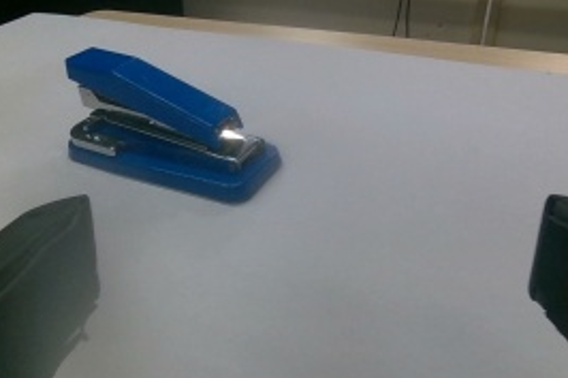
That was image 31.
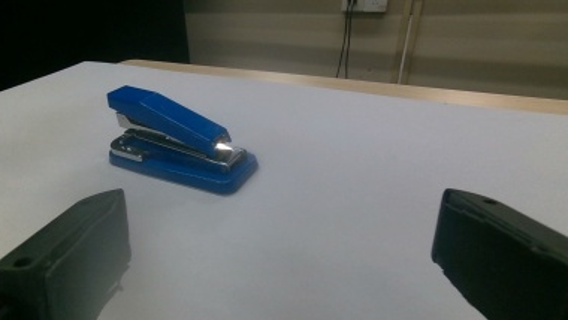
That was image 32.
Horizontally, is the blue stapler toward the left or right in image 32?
left
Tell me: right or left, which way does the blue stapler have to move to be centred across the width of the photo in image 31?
right
